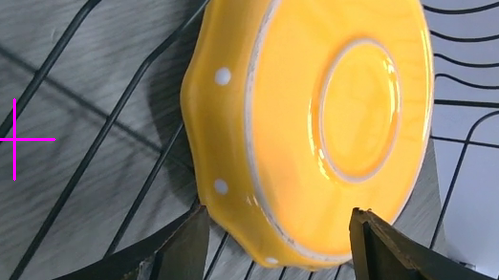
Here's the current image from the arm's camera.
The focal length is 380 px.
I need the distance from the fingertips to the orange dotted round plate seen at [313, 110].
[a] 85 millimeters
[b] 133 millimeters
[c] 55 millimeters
[c]
